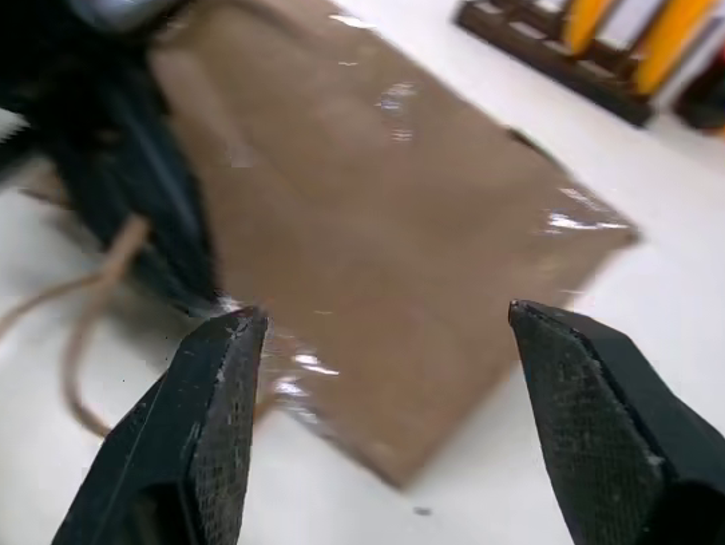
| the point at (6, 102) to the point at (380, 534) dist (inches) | 7 |
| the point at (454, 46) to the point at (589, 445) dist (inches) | 18 |
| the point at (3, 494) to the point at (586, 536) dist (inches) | 6 |
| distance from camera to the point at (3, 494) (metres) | 0.15 |
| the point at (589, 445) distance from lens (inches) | 3 |
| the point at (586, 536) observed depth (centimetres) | 7 |
